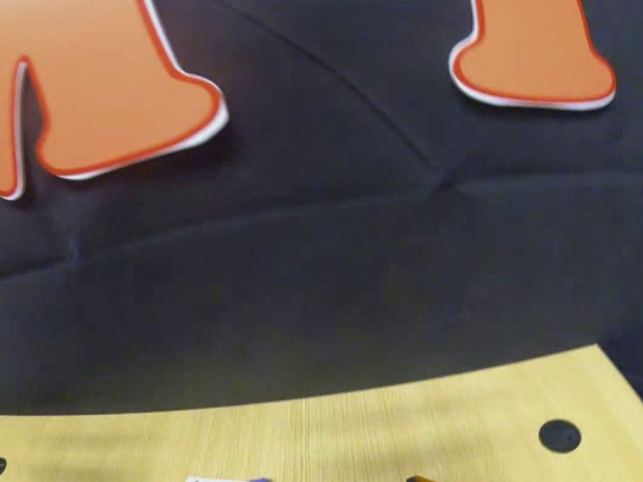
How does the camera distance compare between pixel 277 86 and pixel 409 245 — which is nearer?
pixel 277 86

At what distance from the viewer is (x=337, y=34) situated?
24.3 centimetres

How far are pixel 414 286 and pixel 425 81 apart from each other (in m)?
0.216

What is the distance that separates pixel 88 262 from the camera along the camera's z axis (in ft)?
1.068

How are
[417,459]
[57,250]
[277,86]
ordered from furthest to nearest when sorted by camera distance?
[417,459] → [57,250] → [277,86]

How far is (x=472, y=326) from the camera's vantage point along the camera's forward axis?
1.366 ft

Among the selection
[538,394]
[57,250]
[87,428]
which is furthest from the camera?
[87,428]

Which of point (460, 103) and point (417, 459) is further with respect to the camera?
point (417, 459)

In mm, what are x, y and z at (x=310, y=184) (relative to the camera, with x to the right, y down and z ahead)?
(-8, -51, 308)

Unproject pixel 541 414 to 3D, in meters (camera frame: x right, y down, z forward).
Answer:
(0.272, 0.215, 0.377)

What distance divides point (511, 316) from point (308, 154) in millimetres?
306

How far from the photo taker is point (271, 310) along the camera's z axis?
0.379 m

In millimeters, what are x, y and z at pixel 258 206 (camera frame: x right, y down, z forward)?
(-50, -32, 314)

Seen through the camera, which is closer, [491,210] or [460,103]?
[460,103]

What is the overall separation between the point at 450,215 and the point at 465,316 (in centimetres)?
14.6

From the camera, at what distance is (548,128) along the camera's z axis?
288mm

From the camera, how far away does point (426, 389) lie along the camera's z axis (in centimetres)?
46.1

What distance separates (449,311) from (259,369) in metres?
0.230

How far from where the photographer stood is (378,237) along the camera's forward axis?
1.117 ft

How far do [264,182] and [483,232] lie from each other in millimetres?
200

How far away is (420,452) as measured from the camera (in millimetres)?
364

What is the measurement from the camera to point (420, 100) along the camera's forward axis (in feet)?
0.901

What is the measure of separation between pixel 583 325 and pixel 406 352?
257mm
